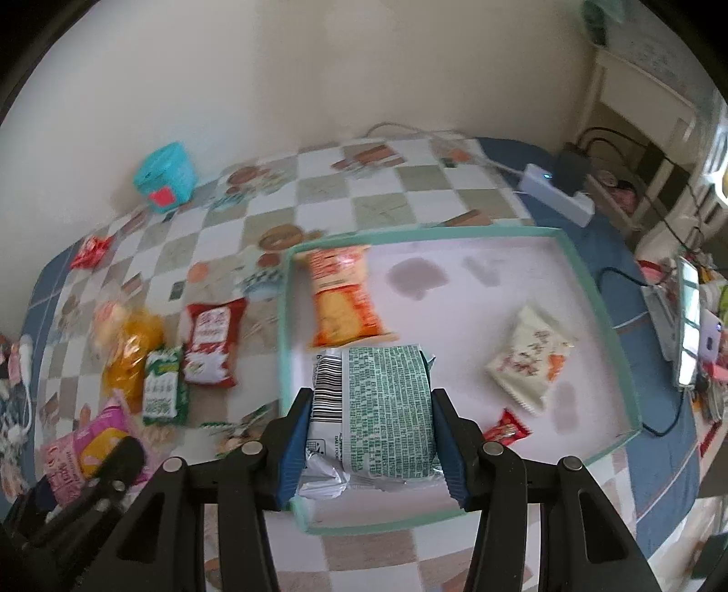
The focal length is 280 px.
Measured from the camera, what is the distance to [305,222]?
29.7cm

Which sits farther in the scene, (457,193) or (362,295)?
(457,193)

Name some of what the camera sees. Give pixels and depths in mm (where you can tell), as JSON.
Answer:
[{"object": "cream wrapped packet", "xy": [530, 359], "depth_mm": 191}, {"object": "green-and-white biscuit packet", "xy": [164, 387], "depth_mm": 187}, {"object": "orange chip bag", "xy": [343, 296], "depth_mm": 203}, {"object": "red milk-biscuit packet", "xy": [211, 341], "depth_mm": 206}, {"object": "small red wrapper", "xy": [505, 430], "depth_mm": 172}, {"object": "clear yellow cake bag", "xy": [129, 355]}]

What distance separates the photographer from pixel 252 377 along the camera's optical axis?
0.217 metres

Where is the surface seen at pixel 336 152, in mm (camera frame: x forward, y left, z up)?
(359, 47, 249)

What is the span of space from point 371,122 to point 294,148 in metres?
0.130

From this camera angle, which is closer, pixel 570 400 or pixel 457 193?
pixel 570 400

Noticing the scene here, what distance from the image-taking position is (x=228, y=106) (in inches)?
11.26

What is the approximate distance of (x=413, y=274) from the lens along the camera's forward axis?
0.255 meters

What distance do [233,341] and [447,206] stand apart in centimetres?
27.0

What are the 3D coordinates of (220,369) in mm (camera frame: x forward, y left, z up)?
(197, 117, -38)

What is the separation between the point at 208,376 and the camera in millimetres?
193

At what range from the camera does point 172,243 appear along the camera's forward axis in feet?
0.982

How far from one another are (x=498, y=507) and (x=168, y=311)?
0.325 meters

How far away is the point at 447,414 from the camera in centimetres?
9.3

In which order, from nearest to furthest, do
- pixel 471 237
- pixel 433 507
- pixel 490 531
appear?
pixel 490 531
pixel 433 507
pixel 471 237

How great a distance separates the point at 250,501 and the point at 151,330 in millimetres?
235

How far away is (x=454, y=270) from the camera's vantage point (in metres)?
0.257
